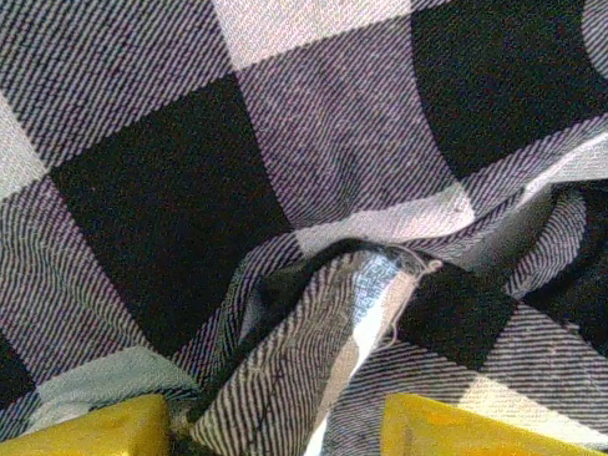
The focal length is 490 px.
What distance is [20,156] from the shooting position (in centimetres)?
8.4

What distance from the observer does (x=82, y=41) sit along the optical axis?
3.20 inches

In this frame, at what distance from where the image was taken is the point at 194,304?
10.4cm

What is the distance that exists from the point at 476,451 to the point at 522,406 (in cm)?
3.6

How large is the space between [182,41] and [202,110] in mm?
13

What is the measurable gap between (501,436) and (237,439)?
39 mm

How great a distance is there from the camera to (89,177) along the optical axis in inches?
3.53

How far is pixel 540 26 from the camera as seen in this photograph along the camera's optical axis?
0.346ft

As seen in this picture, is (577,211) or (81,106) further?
(577,211)

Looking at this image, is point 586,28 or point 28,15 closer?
point 28,15

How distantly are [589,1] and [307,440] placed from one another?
0.339 feet

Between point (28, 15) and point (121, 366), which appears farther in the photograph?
point (121, 366)

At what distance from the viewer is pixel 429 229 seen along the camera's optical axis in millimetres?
100

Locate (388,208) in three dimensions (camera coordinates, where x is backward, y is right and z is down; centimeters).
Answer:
(-10.2, 1.7, -0.4)

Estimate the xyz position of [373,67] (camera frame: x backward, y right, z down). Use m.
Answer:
(-0.102, 0.014, -0.033)

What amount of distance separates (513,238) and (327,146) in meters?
0.051

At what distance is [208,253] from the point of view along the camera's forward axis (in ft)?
0.334

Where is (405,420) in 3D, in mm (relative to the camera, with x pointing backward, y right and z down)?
(-81, 17, 31)

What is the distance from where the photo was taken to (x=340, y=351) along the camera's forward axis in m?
0.080

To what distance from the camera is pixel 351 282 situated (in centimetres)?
7.9

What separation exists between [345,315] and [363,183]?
0.033 m
